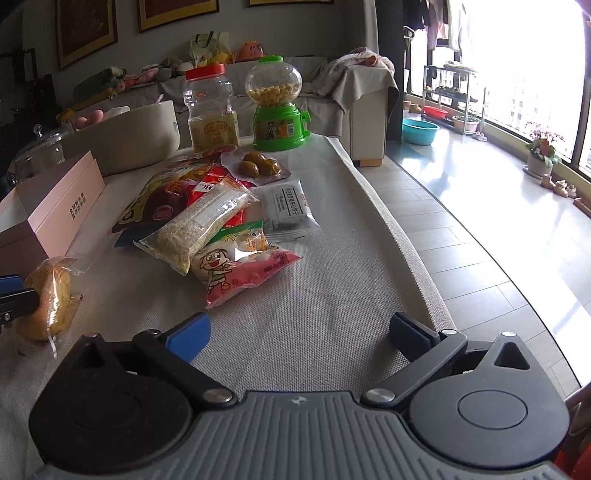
[request] In this image, is point (437, 102) over 5 m away from the camera? Write 1 for yes and 0 for no.
[reply] 0
[request] In this image, is point (455, 98) over 5.1 m away from the camera? Write 1 for yes and 0 for no.
[reply] 0
[request] In this image, is point (393, 47) over 3 m away from the camera? Write 1 for yes and 0 for no.
[reply] 0
[request] In this image, is point (276, 172) over 0.21 m away from the camera? Write 1 for yes and 0 for no.
[reply] 1
[request] In this image, is point (319, 139) over 0.2 m away from the camera? Write 1 for yes and 0 for no.
[reply] 1
[request] In this image, is point (393, 22) over 2.6 m away from the camera? Write 1 for yes and 0 for no.
[reply] 0
